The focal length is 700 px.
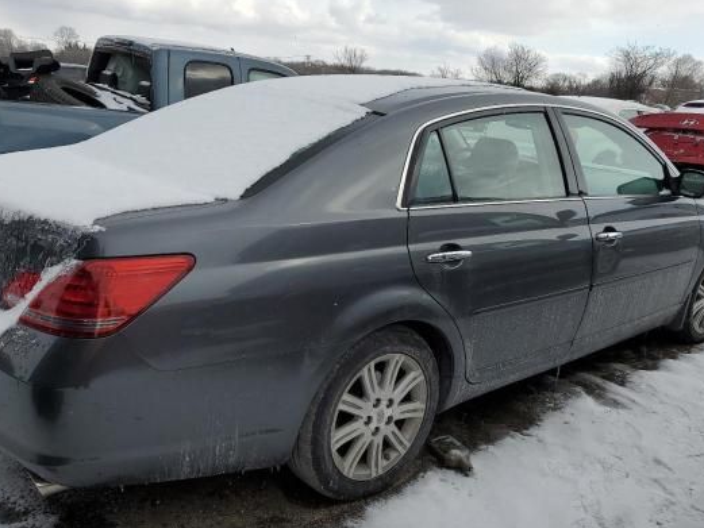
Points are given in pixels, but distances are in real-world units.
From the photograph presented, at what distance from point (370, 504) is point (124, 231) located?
4.59 feet

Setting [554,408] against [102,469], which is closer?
[102,469]

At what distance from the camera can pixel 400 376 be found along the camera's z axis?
8.80 feet

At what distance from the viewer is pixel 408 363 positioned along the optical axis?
265cm

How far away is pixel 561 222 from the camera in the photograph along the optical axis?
317 centimetres

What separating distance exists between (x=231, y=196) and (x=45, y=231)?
0.57 meters

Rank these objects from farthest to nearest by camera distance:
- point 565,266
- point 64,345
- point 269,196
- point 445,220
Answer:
point 565,266
point 445,220
point 269,196
point 64,345

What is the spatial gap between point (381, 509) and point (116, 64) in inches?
213

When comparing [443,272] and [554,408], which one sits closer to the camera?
[443,272]

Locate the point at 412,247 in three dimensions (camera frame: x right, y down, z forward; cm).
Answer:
(22, -6, 255)

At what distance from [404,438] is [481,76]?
45274 millimetres

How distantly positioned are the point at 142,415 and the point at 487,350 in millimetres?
1486

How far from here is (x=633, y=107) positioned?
632 inches

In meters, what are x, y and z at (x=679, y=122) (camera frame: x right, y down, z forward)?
(3.20, -1.39, 7.00)

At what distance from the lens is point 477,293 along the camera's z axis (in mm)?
2779

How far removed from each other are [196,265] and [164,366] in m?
0.31

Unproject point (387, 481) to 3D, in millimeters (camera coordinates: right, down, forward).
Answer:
(135, 840, 2707)

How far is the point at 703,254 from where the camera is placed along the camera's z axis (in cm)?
428

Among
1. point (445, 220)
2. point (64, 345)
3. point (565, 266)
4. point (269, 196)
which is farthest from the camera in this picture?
point (565, 266)

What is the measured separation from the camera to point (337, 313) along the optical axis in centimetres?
232

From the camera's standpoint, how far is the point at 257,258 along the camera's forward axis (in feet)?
7.05

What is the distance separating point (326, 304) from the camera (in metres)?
2.29

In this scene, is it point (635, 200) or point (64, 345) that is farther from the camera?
point (635, 200)
